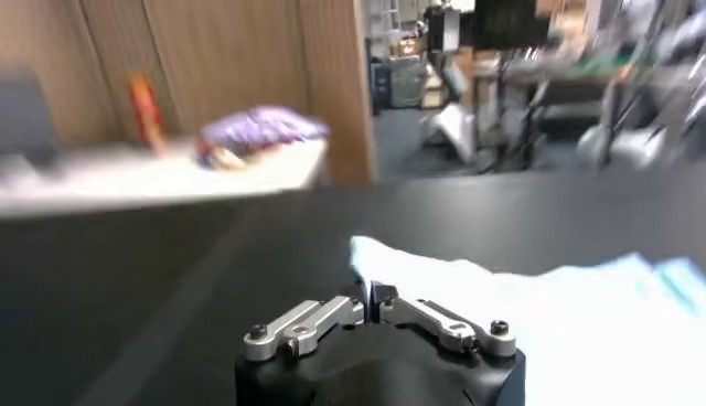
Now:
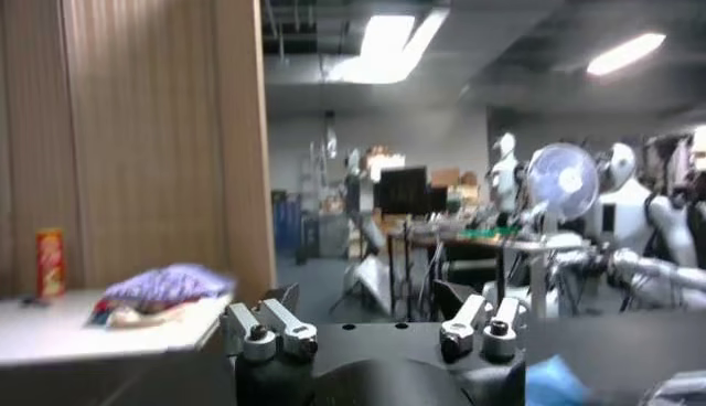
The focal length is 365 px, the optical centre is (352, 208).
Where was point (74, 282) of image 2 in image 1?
[171, 129]
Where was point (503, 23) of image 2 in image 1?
out of view
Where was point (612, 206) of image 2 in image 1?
out of view
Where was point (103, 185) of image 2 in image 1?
[174, 25]
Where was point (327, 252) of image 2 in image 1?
[400, 102]
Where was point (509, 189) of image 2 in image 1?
[647, 4]
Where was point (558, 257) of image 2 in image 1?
[703, 94]
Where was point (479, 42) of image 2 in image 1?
out of view
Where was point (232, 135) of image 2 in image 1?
out of view
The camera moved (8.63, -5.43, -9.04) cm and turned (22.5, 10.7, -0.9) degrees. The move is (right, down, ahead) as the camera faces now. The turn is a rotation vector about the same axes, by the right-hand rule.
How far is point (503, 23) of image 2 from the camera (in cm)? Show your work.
Match in image 1: out of view, so can't triangulate
Estimated depth ~ 512.6 cm
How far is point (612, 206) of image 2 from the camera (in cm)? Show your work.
Match in image 1: out of view, so can't triangulate
Estimated depth ~ 188.9 cm
